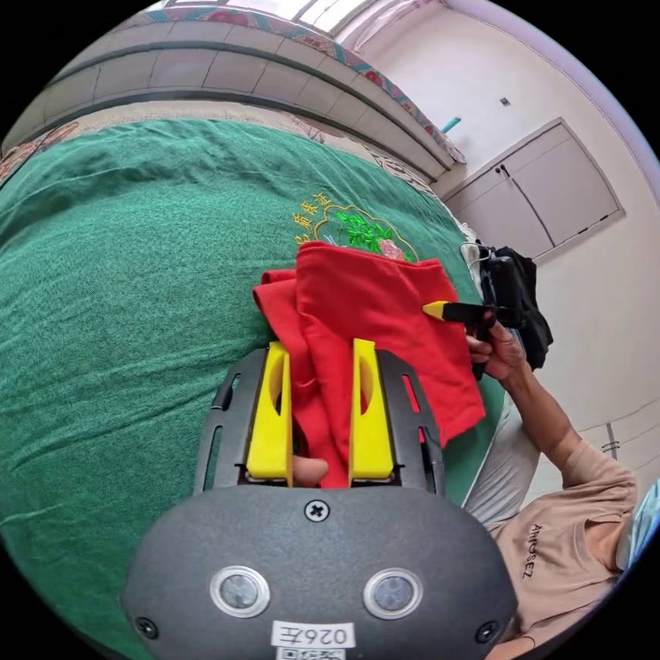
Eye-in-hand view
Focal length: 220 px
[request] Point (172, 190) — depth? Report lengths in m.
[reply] 0.236m.
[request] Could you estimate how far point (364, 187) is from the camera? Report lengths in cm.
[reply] 53.3cm.
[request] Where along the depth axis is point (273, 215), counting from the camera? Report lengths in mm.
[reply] 314mm.
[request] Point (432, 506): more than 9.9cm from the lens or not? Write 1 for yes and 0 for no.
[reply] 0
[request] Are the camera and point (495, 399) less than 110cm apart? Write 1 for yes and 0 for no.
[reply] 1
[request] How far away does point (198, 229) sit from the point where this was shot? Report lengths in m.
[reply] 0.232m.
